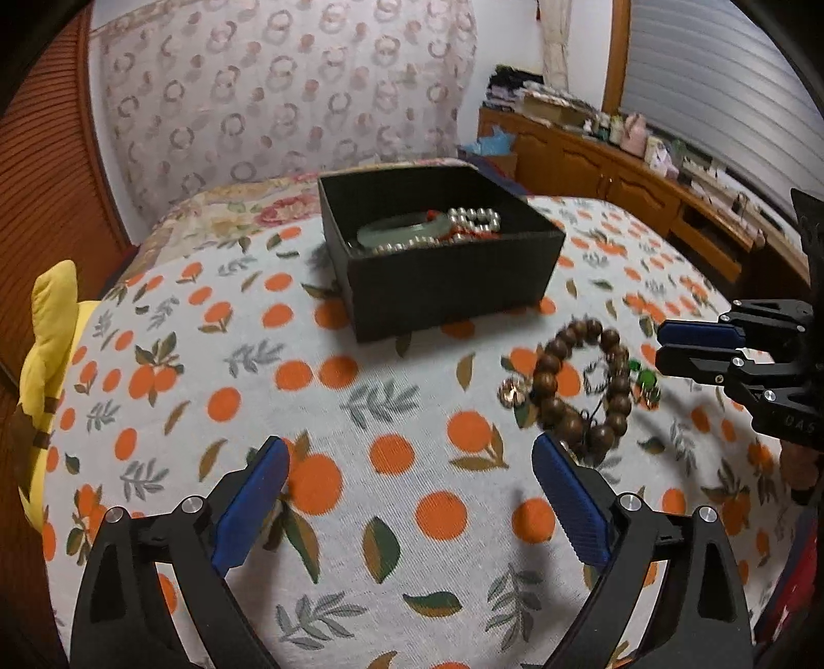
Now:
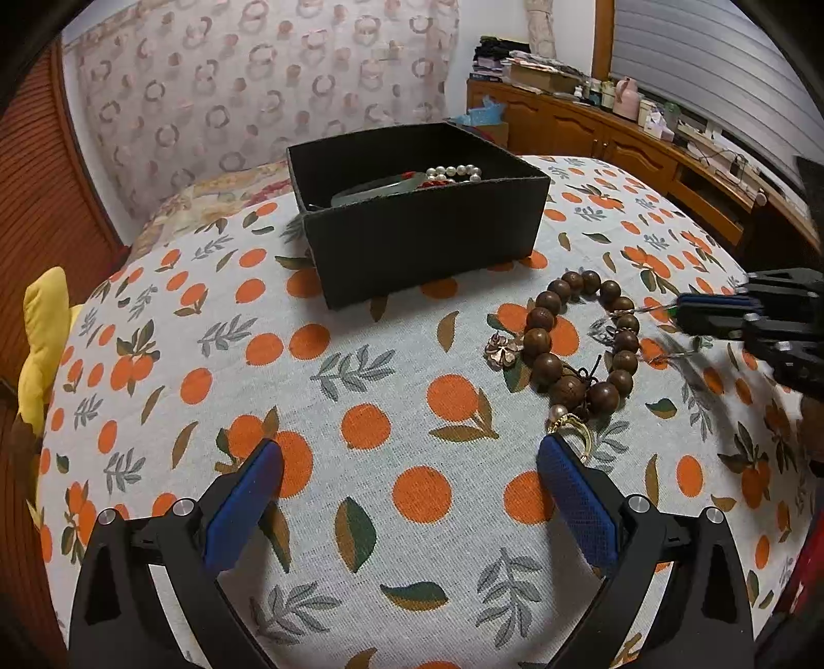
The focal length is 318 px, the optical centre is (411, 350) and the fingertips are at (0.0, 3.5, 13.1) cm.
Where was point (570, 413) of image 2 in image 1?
[571, 449]
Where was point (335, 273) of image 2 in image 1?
[368, 312]
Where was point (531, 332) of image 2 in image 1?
[539, 375]
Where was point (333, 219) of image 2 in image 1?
[373, 263]
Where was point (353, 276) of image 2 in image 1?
[383, 315]
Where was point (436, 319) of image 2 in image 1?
[455, 358]
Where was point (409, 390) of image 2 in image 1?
[431, 423]
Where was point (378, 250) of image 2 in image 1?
[409, 294]
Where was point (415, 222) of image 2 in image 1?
[445, 271]
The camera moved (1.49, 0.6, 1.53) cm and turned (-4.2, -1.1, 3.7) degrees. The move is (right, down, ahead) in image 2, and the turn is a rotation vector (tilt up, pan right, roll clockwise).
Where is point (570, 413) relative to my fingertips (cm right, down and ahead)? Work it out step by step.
Match in image 1: (571, 449)
Lens distortion: too large to triangulate
Depth by eye ≈ 11.8 cm
Right of the camera ≈ 6.6 cm
Down from the camera ≈ 2.6 cm
Offset = (right, down, depth) - fingertips = (6.6, 2.6, 11.8) - (0.0, 3.5, 13.1) = (6.6, -0.9, -1.3) cm
Between the fingers? no
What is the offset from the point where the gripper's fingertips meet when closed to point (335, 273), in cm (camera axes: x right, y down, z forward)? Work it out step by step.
Match in image 1: (368, 312)
Lens distortion: small
With the camera's turn undone = (368, 312) rotated by (4.2, 1.1, -3.7) degrees = (371, 291)
Shift in x = 371 - 335 = 36 px
Pixels from centre = 371 - 411 = -40 px
Depth = (focal length × move right - pixels from centre × move ahead) / shift = (318 × 1.49 - (-40) × 1.53) / 36 = (473.82 - (-61.2)) / 36 = 535.02 / 36 = 14.9 cm
Right of the camera ≈ -3.7 cm
Down from the camera ≈ -3.8 cm
Offset = (right, down, depth) - fingertips = (-3.7, -3.8, 14.9) - (0.0, 3.5, 13.1) = (-3.7, -7.3, 1.8) cm
Between the fingers? no
